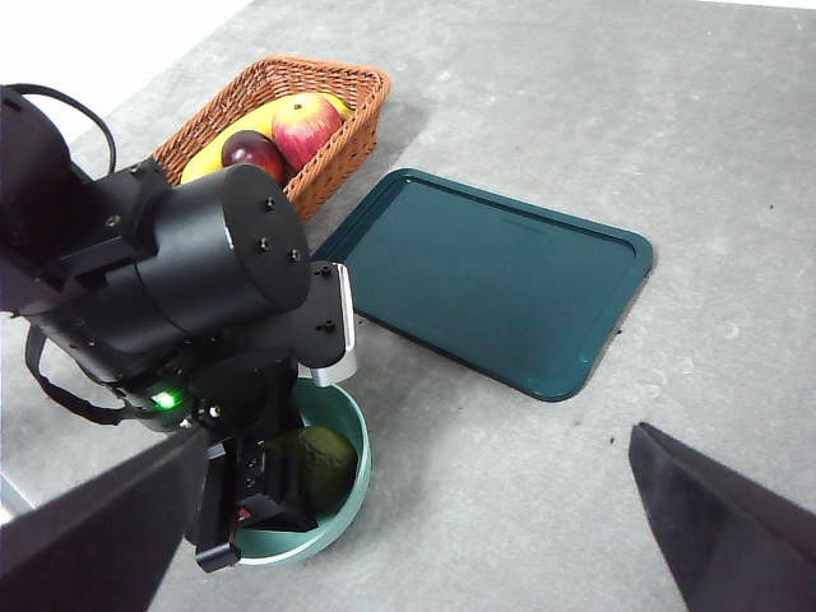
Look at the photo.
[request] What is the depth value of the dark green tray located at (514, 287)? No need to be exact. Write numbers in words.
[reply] Forty-six centimetres
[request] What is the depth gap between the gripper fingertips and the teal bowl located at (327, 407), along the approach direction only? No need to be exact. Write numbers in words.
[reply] Twenty-three centimetres
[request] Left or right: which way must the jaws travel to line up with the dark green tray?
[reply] Right
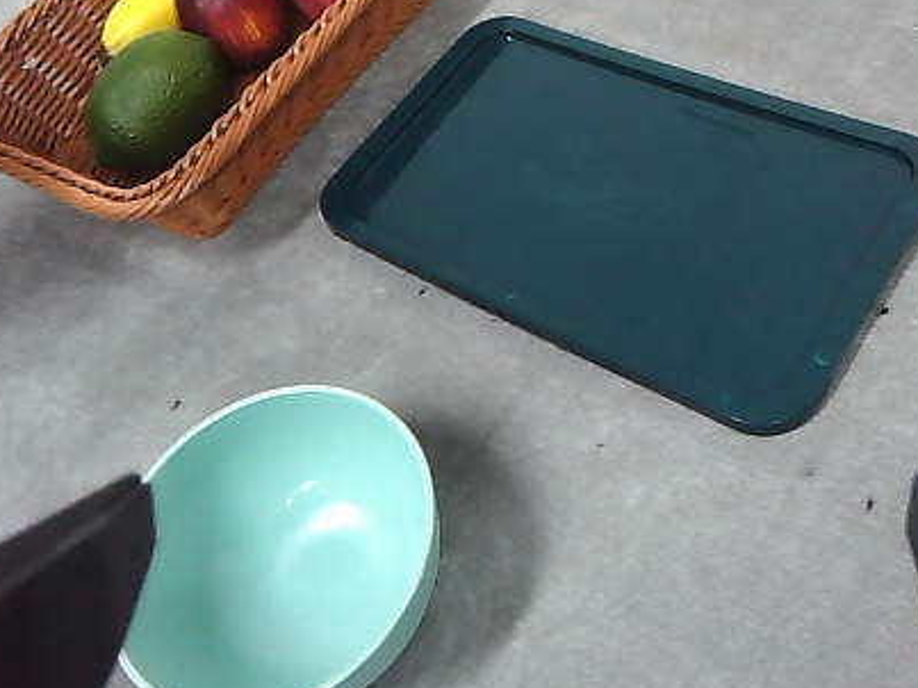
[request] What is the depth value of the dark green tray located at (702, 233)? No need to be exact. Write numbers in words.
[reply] Forty-six centimetres
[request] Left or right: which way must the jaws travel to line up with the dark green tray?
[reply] Right
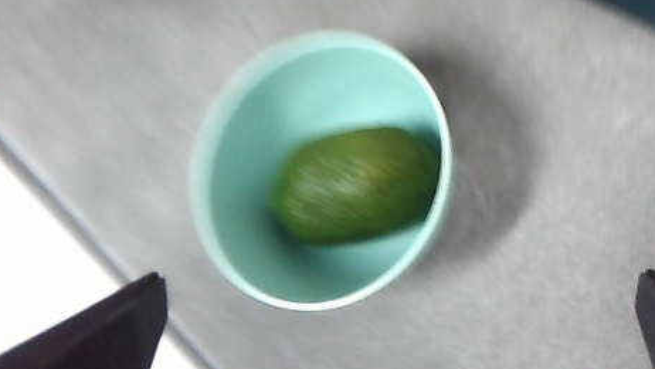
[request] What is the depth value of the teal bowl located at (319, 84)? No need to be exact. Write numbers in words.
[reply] Thirty-one centimetres
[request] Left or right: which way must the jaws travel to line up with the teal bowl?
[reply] Left
